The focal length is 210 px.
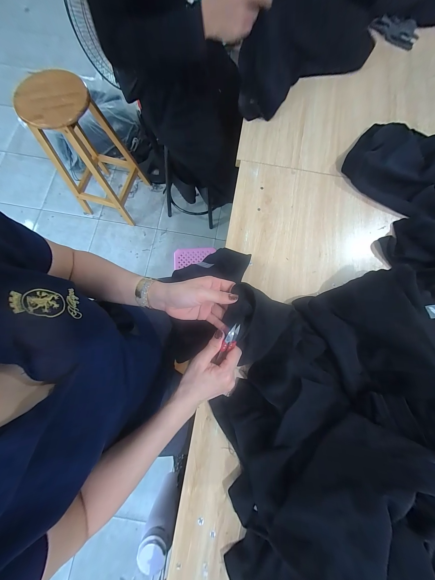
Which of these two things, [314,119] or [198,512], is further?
[314,119]

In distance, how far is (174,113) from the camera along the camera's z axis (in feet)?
2.287

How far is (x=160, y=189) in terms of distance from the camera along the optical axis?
1409 millimetres

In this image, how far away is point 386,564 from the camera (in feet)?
0.792

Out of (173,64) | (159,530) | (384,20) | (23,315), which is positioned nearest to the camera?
(23,315)

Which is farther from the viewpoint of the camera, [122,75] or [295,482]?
[122,75]

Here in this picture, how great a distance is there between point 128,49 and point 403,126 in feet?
2.602

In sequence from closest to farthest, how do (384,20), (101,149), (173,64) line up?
(173,64) < (384,20) < (101,149)

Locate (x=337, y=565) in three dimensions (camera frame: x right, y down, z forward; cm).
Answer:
(15.5, 35.8, 26.6)

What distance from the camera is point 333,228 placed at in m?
0.542

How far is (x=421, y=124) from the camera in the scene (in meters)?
0.614

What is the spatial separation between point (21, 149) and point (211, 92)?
1532mm

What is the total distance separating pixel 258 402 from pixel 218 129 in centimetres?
82.3

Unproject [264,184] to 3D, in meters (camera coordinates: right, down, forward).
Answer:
(0.130, -0.290, 0.565)

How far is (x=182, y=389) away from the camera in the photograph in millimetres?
310

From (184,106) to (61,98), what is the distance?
0.528 m

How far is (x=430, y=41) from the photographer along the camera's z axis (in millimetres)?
665

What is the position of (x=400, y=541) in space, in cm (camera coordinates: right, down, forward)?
(21.6, 29.7, 24.2)

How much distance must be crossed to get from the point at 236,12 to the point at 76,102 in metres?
0.711

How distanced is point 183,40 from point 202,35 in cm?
6.6

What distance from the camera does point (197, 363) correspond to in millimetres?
305

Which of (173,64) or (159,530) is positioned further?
(173,64)

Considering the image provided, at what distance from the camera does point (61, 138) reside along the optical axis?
120.8cm
